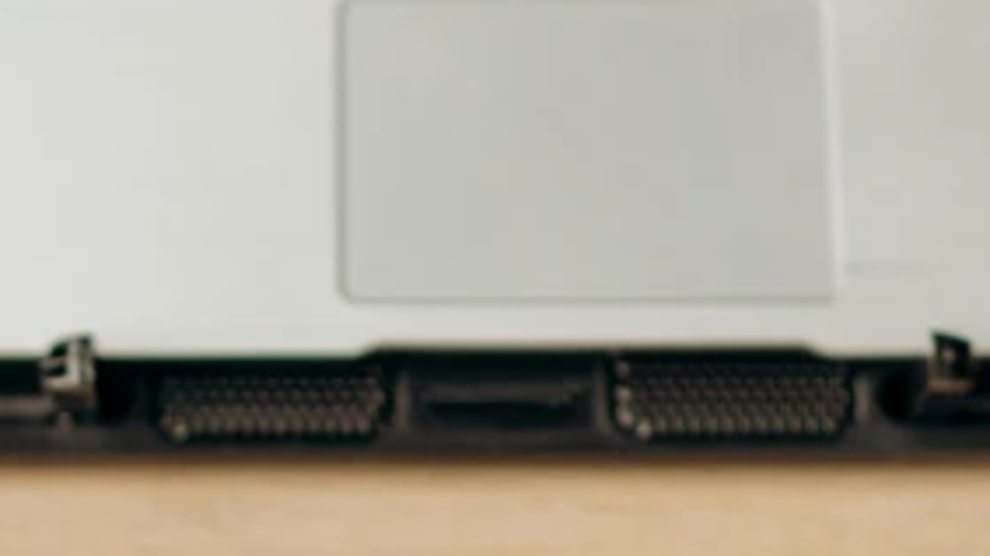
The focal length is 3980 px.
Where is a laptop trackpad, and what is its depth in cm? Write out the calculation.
Location: (585, 148)
Endpoints: (344, 145), (827, 148)
Size in pixels = √((827 - 344)² + (148 - 145)²) = 483 px
Actual size ≈ 8.7 cm
Depth = focal length · actual size / size in pixels = 3980 · 8.7 / 483 = 71.7 cm
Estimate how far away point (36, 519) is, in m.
0.718
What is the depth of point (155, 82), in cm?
71.7
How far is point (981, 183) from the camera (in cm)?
71.4
